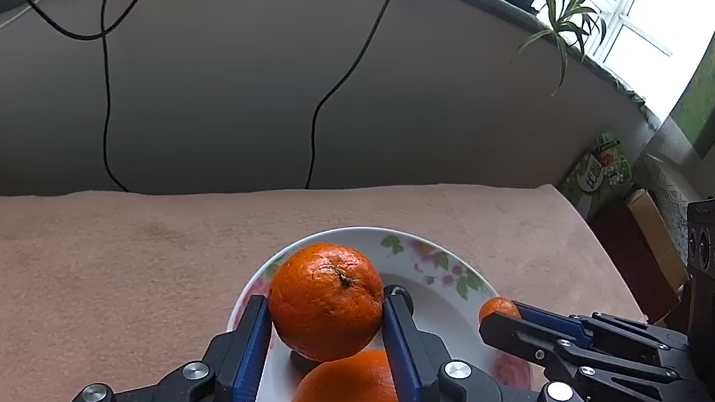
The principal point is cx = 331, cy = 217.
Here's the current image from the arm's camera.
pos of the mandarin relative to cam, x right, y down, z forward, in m (0.000, 0.026, 0.102)
